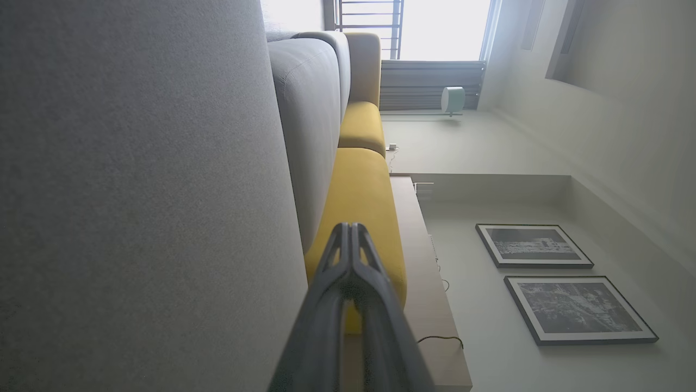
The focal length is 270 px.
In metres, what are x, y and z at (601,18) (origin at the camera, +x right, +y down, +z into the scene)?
(2.142, -1.604, 2.092)

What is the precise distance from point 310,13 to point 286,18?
2.864 feet

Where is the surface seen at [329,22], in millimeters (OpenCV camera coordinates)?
(-228, -2251, 3183)

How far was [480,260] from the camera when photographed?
1.703 m

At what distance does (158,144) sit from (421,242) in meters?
1.444

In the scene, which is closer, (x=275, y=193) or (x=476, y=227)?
(x=275, y=193)

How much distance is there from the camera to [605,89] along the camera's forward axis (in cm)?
204.5

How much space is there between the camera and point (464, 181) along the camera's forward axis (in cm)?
216.4

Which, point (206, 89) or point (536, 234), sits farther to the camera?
point (536, 234)

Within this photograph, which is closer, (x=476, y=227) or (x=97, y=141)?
(x=97, y=141)

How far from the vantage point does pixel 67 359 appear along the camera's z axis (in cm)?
12.0

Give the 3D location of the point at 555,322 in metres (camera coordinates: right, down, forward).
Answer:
(1.062, 0.588, 1.315)

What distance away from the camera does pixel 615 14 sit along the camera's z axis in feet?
6.404

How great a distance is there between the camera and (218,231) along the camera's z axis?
9.20 inches

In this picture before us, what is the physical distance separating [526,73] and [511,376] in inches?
129.75

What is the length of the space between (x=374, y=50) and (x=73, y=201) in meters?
2.971

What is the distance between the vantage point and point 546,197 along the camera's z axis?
2210mm

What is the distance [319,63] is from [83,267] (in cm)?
99.3

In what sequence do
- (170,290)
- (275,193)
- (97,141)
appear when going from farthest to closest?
(275,193), (170,290), (97,141)

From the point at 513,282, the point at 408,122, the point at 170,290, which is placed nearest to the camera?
the point at 170,290

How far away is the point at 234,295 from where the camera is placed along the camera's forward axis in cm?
26.4

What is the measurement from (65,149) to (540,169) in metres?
2.718

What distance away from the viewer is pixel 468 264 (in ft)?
5.509
